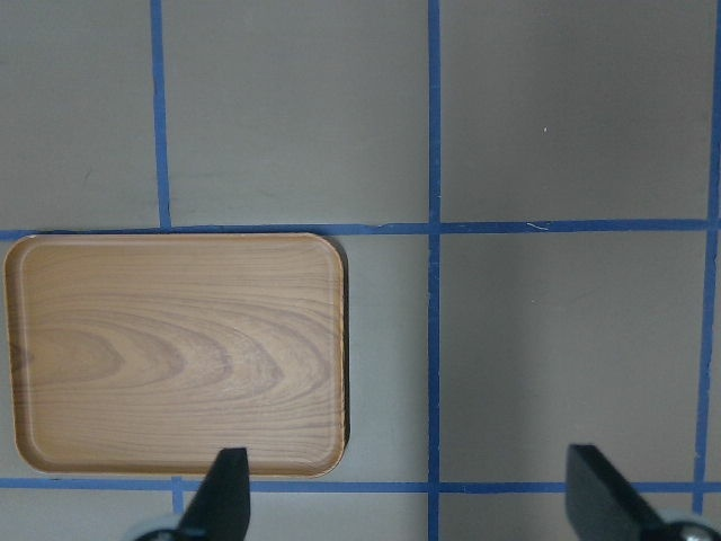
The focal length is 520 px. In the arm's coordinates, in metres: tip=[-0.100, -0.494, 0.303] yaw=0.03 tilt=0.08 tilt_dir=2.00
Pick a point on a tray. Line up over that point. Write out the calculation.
Tray: pixel (163, 349)
Going straight down, the gripper lands at: (391, 321)
Gap right in the picture ≈ -0.211 m
Gap up in the picture ≈ -0.024 m
Picture right, in the arm's axes = (cos(yaw), sin(yaw)) = (cos(0.03), sin(0.03)) = (1.000, 0.030)
Picture up, in the arm's axes = (-sin(yaw), cos(yaw)) = (-0.030, 1.000)
Move = gap right × picture right + gap up × picture up = -0.211 × (1.000, 0.030) + (-0.024) × (-0.030, 1.000) = (-0.210, -0.030) m
Goal = tip + move = (-0.100, -0.494) + (-0.210, -0.030) = (-0.310, -0.524) m
Length of the move = √((-0.210)² + (-0.030)²) = 0.212 m
Lined up before moving (within 0.02 m)? 0.212 ≥ 0.02, so no
